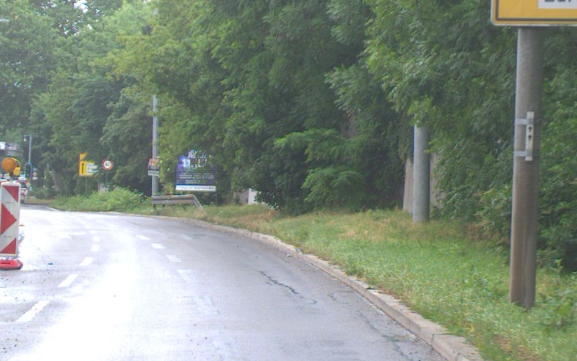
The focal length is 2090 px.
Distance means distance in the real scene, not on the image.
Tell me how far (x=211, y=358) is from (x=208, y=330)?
8.44 feet

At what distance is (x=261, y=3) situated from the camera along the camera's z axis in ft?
177

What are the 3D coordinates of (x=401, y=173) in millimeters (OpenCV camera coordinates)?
(2722, -160, 50294)

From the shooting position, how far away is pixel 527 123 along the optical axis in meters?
32.2

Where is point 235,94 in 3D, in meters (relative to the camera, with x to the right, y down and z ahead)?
(-1.58, -2.51, 61.77)

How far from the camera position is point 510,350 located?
1473 cm

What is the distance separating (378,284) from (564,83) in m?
6.93

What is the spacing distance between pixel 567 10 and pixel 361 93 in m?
27.5

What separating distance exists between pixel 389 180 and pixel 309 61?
13.6 ft

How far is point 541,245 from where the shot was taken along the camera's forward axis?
26549mm

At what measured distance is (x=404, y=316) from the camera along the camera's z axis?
69.8ft

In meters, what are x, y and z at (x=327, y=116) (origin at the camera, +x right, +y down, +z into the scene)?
(1.03, -1.67, 55.45)

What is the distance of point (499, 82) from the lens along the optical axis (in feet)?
105

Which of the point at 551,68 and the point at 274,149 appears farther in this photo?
the point at 274,149

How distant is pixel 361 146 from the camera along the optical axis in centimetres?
4988

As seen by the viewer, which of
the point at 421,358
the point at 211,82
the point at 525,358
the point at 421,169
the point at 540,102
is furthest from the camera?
the point at 211,82

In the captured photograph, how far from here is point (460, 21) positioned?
31055 millimetres

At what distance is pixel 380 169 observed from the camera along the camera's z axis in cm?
5068

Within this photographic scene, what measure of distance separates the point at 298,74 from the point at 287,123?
10.3ft

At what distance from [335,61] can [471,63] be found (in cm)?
2271

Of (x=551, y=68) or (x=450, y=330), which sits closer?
(x=450, y=330)

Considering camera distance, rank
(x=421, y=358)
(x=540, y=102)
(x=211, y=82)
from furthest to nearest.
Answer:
(x=211, y=82)
(x=540, y=102)
(x=421, y=358)

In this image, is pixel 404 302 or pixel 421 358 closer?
pixel 421 358
